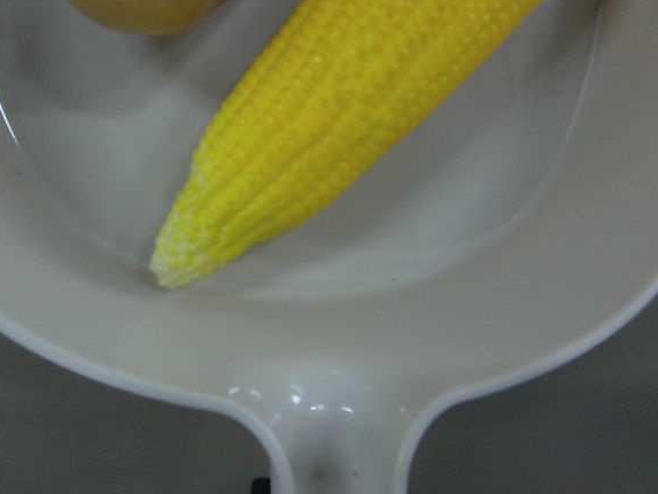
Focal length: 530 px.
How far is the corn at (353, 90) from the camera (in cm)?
15.0
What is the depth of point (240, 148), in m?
0.150
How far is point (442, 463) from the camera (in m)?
0.196
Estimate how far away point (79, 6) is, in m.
0.144
